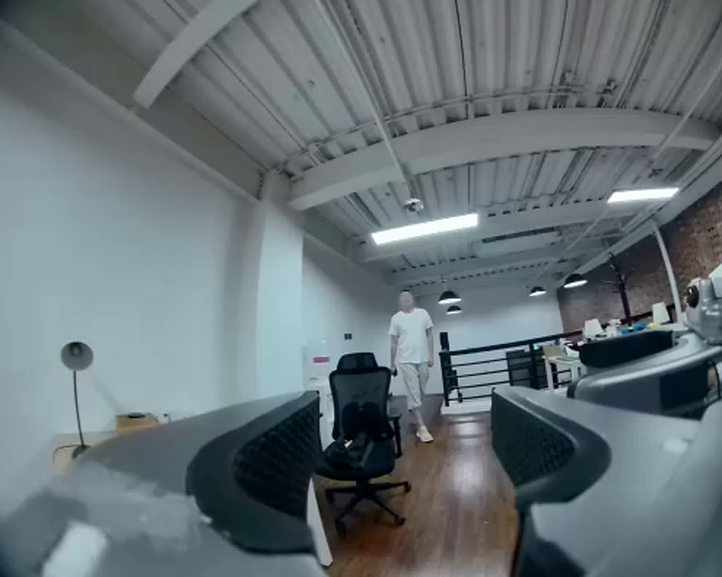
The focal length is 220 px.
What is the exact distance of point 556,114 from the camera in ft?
3.555

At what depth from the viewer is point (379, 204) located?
2769 millimetres

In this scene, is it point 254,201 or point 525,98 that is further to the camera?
point 254,201

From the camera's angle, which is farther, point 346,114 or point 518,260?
point 518,260

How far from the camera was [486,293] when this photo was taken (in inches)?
189.35

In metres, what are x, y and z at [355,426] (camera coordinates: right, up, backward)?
(-0.074, -1.049, -1.552)

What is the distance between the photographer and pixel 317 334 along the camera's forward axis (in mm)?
2714

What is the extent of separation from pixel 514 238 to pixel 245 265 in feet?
12.326

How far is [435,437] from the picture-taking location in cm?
220.3

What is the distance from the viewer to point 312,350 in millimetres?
2308

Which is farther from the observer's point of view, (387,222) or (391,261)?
(391,261)

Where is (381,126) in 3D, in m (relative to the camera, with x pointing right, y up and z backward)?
(0.096, 1.066, -1.243)

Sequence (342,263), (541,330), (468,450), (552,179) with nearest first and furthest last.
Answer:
1. (468,450)
2. (552,179)
3. (342,263)
4. (541,330)

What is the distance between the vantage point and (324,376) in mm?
2265

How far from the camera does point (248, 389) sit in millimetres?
1577

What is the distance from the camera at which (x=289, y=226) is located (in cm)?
216.3

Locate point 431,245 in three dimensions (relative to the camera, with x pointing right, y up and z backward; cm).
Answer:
(109.2, 68.2, -330.5)

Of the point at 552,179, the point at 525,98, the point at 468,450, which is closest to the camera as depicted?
the point at 525,98

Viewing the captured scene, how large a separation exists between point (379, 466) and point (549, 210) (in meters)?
3.845

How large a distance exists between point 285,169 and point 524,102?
7.636 feet

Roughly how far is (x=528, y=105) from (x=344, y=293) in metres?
3.232

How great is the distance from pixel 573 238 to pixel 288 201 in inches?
195.67

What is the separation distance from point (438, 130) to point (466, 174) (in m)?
0.802
